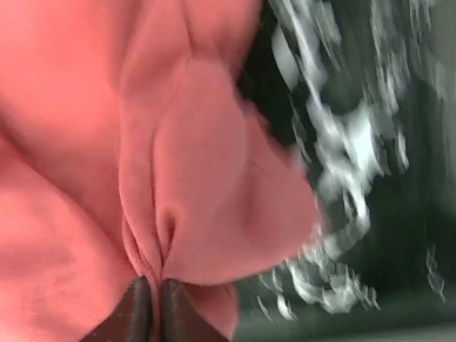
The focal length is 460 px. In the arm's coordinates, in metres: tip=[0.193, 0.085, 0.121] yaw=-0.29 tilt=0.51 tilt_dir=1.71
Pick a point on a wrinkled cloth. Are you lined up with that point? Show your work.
Wrinkled cloth: pixel (19, 132)
Going straight down, the gripper lands at: (155, 290)
Gap right in the image ≈ -0.096 m
Gap up in the image ≈ 0.029 m
Image right, in the arm's axes = (cos(yaw), sin(yaw)) = (cos(-0.29), sin(-0.29)) = (0.958, -0.286)
Image up, in the arm's axes = (-sin(yaw), cos(yaw)) = (0.286, 0.958)
Move = gap right · image right + gap up · image up = -0.096 · (0.958, -0.286) + 0.029 · (0.286, 0.958) = (-0.084, 0.055) m
New position = tip + move = (0.193, 0.085) + (-0.084, 0.055) = (0.109, 0.140) m
Length of the move = √((-0.084)² + 0.055²) = 0.100 m
Lined up (within 0.02 m)? 0.100 ≥ 0.02, so no
